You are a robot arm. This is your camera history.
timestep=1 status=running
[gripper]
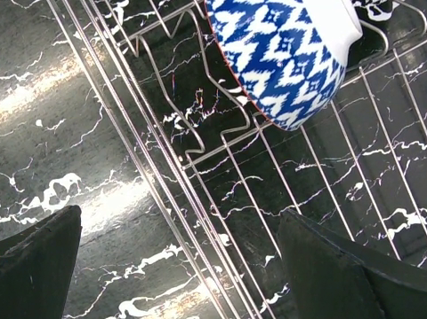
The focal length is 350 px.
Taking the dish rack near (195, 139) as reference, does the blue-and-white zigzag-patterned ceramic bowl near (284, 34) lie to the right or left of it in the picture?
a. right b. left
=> a
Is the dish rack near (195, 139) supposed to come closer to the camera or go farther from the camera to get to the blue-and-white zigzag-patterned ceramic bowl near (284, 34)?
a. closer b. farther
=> a
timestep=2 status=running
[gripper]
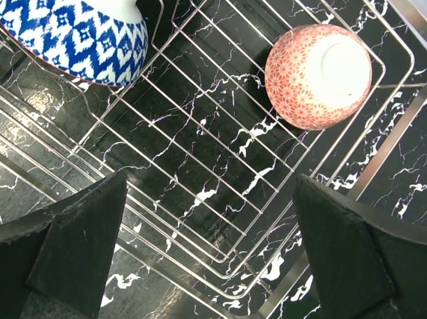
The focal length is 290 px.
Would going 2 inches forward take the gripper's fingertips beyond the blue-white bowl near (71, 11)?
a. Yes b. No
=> b
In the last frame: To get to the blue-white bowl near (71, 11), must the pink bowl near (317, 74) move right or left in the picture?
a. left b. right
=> a
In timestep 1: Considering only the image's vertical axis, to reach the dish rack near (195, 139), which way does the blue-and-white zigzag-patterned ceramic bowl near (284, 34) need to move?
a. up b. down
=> b
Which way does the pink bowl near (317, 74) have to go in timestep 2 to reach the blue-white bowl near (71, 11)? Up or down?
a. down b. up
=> b
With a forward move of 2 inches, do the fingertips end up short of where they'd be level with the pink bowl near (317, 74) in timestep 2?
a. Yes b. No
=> a
